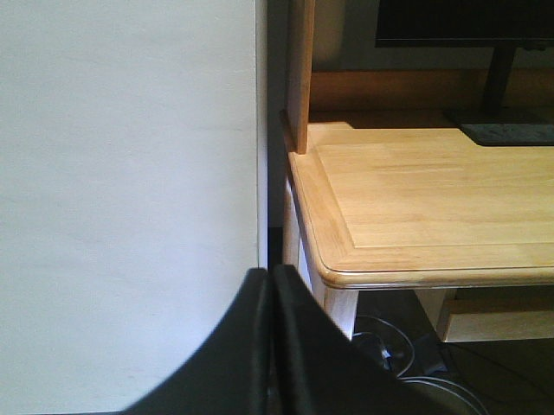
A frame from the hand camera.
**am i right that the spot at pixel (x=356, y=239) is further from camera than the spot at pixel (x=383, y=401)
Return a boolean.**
true

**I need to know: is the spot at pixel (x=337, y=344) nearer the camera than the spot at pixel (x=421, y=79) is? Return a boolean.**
true

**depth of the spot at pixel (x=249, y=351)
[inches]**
3.0

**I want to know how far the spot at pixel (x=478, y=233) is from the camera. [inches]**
19.6

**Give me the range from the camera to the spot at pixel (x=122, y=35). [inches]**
23.6

